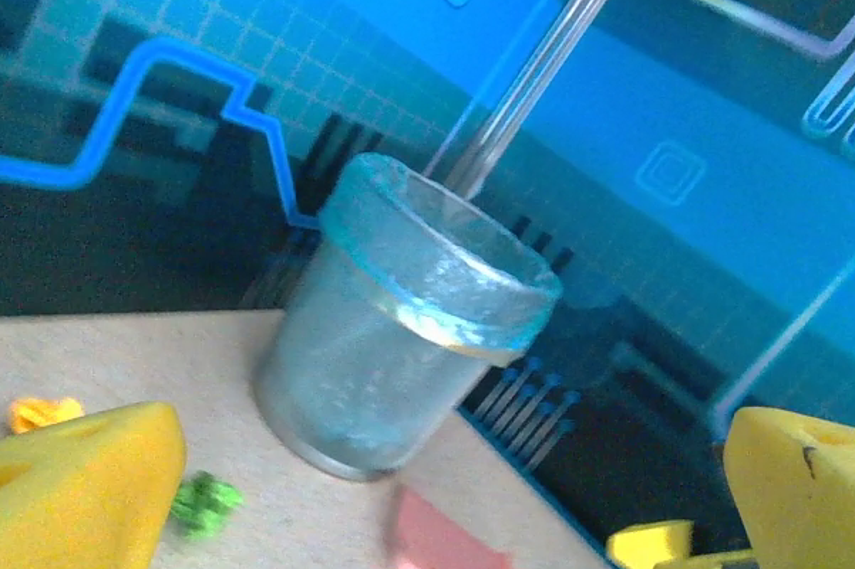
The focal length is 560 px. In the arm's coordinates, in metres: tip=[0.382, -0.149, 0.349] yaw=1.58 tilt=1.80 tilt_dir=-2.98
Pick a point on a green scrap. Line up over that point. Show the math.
Green scrap: at (205, 502)
Going straight down, the gripper lands: below the image
Offset right in the image ≈ -0.033 m
Offset up in the image ≈ 0.281 m
Image right, in the arm's axes = (cos(yaw), sin(yaw)) = (cos(1.58), sin(1.58)) = (-0.009, 1.000)
Image up, in the arm's axes = (-sin(yaw), cos(yaw)) = (-1.000, -0.009)
Move = offset right × image right + offset up × image up = -0.033 × (-0.009, 1.000) + 0.281 × (-1.000, -0.009) = (-0.281, -0.036) m
Target = tip + move = (0.382, -0.149) + (-0.281, -0.036) = (0.101, -0.185) m
Distance to move = √((-0.281)² + (-0.036)²) = 0.283 m
Lined up already (within 0.02 m)? 0.283 ≥ 0.02, so no
